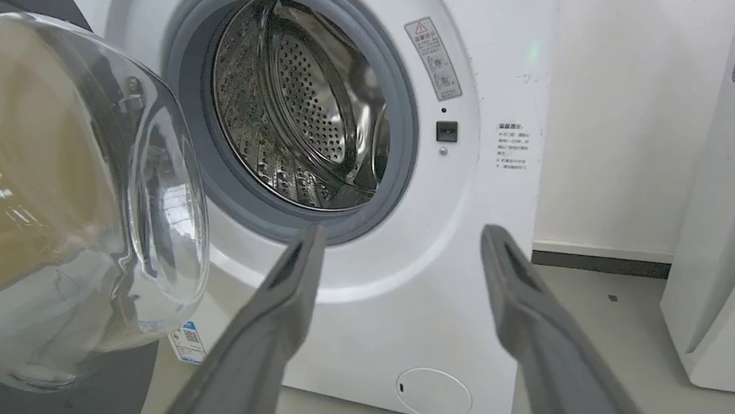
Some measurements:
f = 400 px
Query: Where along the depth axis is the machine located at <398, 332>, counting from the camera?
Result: 53.7 cm.
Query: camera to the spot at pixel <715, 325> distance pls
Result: 55.8 cm.
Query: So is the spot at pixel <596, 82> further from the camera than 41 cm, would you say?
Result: Yes.
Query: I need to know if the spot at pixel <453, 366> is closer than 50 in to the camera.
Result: Yes.
